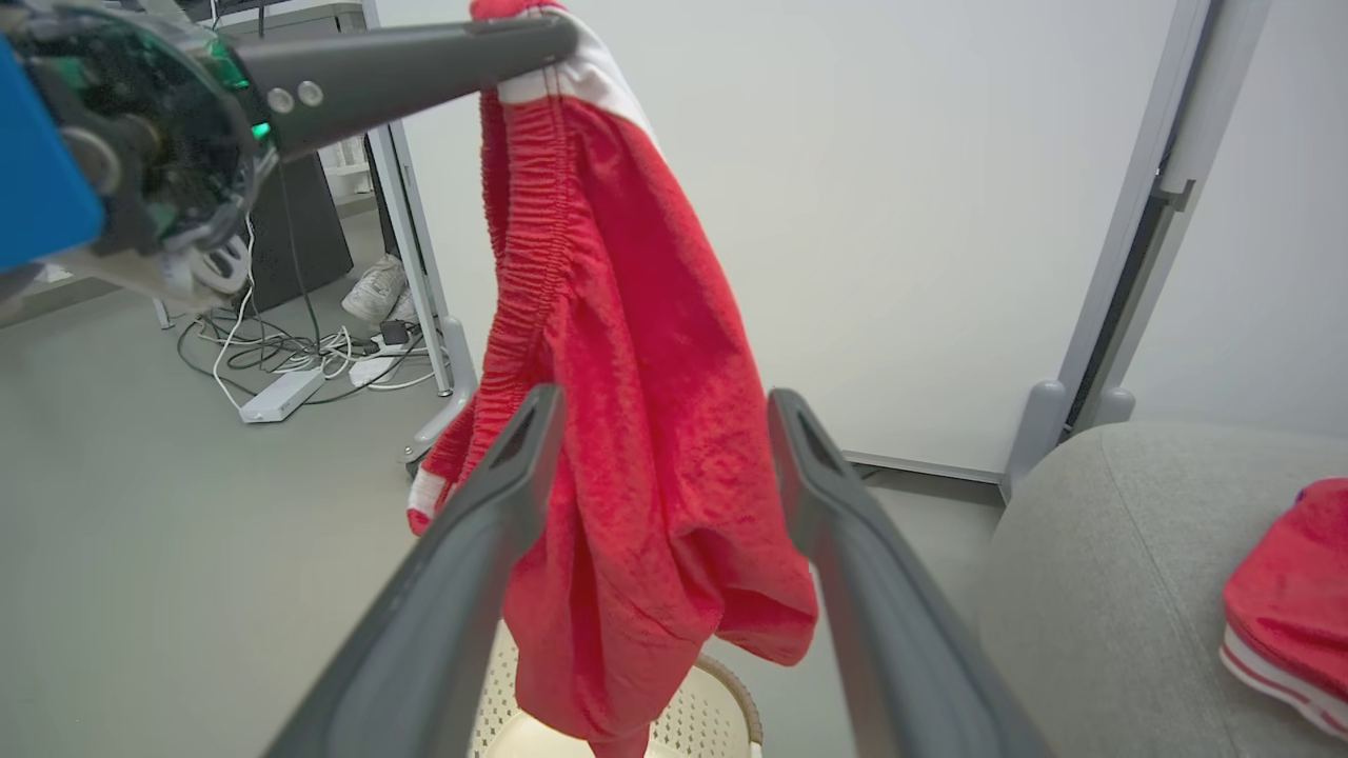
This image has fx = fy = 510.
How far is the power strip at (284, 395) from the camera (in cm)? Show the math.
Real size ~ 21.0 cm
Opposite edges: (248, 424), (321, 367)
Size in pixels = sqrt((321 - 248)**2 + (424 - 367)**2) = 93 px
Distance from the camera = focal length * real size / size in pixels = 510 * 21.0 / 93 = 115.2 cm
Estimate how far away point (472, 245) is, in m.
0.850
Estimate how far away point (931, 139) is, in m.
0.578
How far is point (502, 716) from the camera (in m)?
0.523
